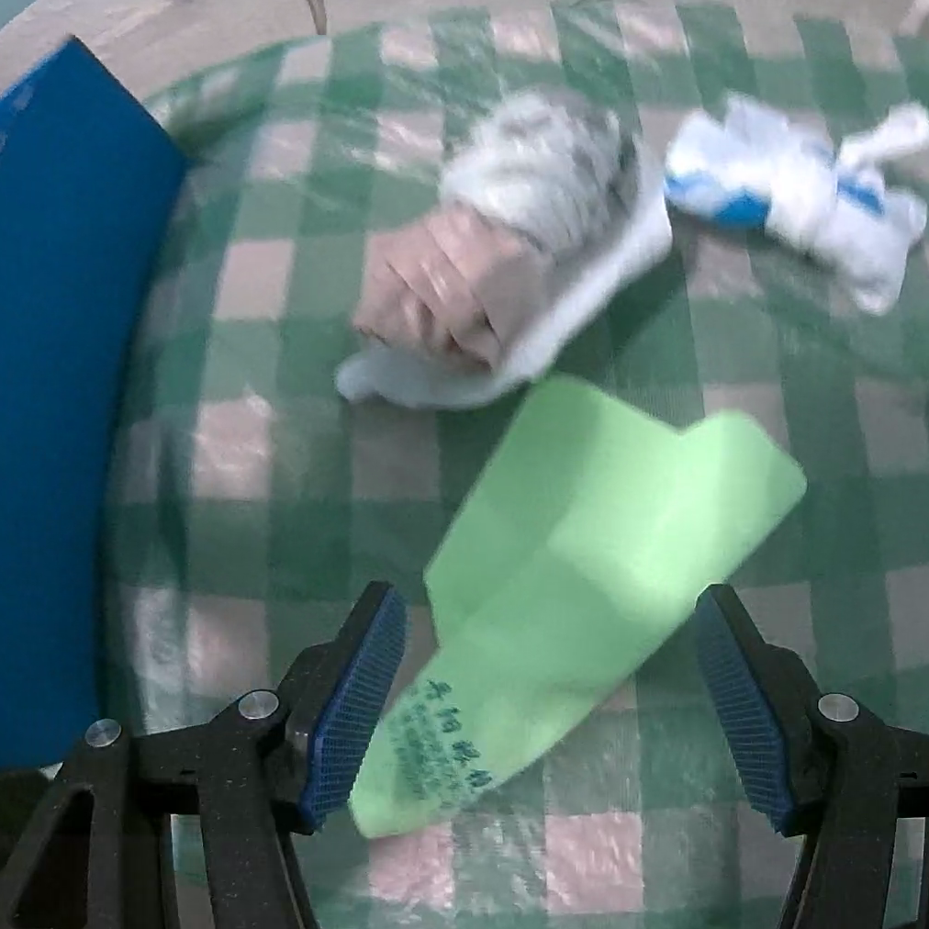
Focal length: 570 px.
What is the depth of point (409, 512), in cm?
18.1
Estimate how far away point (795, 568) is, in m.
0.174
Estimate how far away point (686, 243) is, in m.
0.201
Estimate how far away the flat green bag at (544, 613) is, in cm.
18.1
